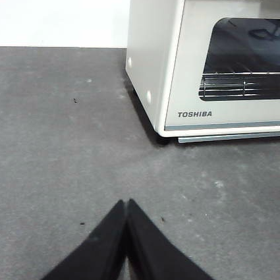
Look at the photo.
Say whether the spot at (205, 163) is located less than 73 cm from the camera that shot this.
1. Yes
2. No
1. Yes
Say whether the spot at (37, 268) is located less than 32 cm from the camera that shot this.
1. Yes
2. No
1. Yes
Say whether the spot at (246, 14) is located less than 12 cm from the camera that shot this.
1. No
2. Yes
1. No
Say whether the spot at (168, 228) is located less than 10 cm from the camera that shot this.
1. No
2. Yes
1. No
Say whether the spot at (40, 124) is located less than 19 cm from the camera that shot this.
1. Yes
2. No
2. No
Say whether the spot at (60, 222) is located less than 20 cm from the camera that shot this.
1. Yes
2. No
2. No
